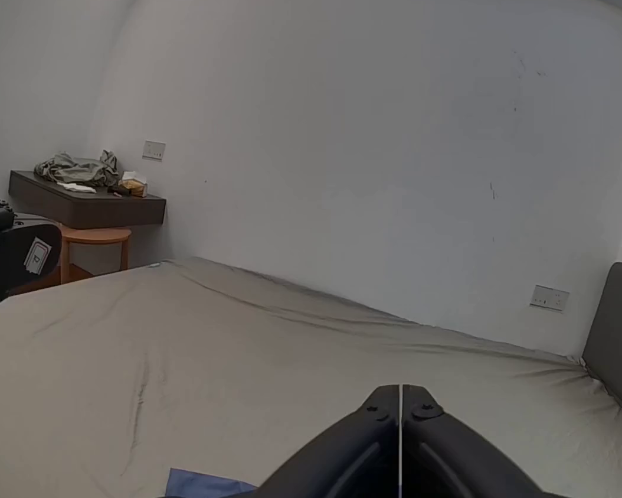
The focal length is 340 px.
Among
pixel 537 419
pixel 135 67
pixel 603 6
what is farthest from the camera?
pixel 135 67

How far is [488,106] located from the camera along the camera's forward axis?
121.7 centimetres

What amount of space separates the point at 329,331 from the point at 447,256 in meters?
0.600

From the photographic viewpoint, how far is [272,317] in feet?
3.919

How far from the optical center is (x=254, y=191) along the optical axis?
1610 mm

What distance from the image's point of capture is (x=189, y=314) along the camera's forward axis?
107.5 centimetres

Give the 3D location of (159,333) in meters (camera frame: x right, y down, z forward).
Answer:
(-0.449, 0.235, 0.907)

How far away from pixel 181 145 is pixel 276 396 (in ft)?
4.849

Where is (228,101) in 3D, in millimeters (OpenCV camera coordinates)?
(-461, -742, 1625)

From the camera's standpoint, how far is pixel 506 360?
1.099 m

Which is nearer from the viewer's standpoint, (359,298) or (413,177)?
(413,177)

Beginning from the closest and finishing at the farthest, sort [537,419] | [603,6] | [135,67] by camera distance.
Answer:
[537,419]
[603,6]
[135,67]

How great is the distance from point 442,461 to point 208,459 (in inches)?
23.30

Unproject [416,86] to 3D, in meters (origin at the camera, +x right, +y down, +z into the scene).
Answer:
(0.432, -0.723, 1.314)

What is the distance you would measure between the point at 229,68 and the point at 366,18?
0.746 metres

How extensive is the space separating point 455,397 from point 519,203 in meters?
0.881

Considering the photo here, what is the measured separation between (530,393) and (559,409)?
114mm

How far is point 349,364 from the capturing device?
95.8cm

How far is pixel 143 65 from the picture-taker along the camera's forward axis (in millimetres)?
1809

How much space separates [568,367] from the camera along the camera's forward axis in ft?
3.441

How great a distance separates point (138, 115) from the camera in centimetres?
183.6

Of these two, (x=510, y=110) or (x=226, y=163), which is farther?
(x=226, y=163)
